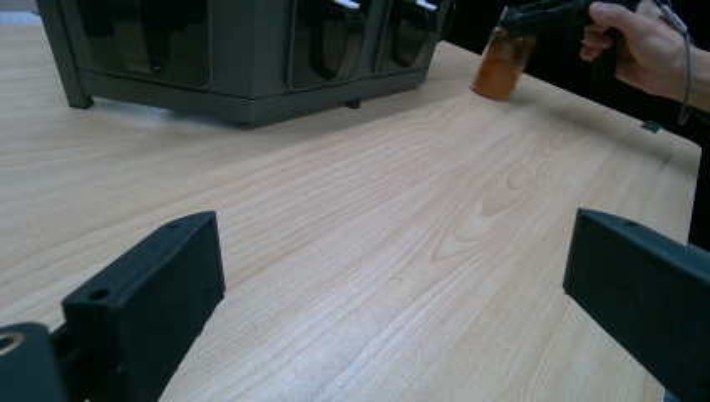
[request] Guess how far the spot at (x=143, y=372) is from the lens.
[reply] 6.2 centimeters.
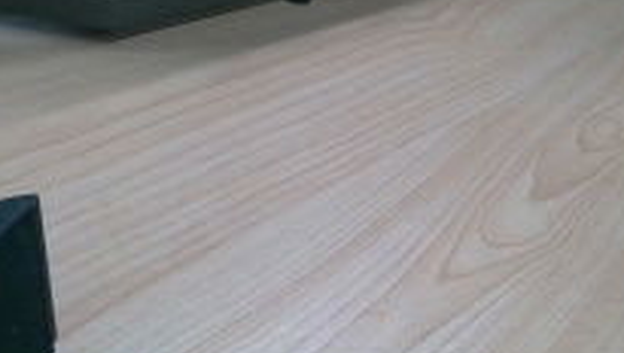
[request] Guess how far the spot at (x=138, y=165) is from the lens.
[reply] 24.6 centimeters.
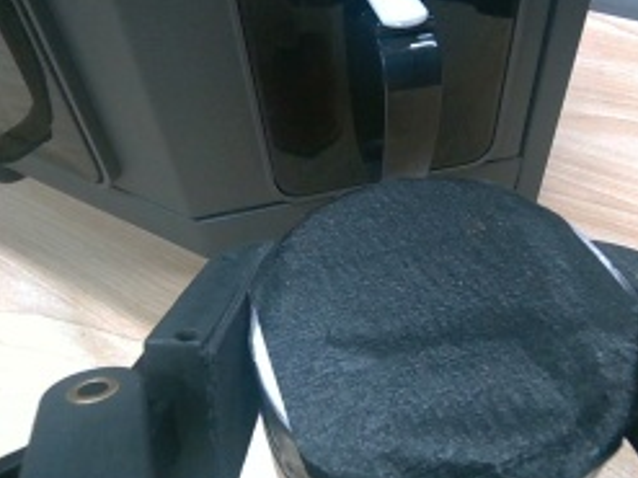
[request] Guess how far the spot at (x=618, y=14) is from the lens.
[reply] 173.8 centimeters.
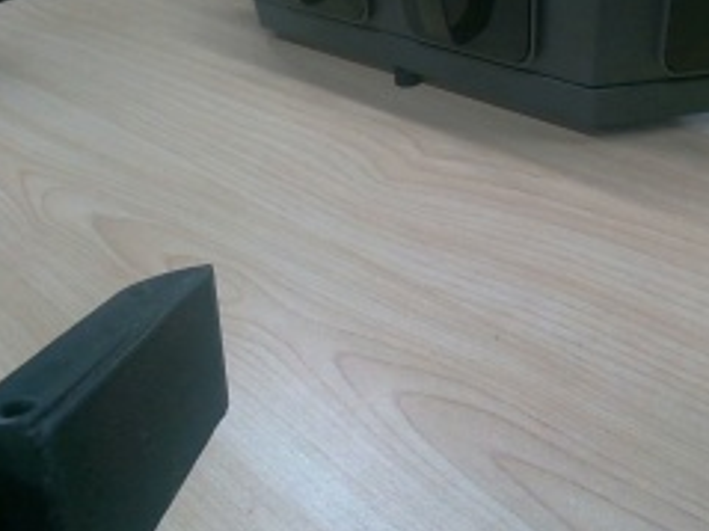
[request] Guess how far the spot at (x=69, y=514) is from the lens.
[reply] 6.7 centimeters.
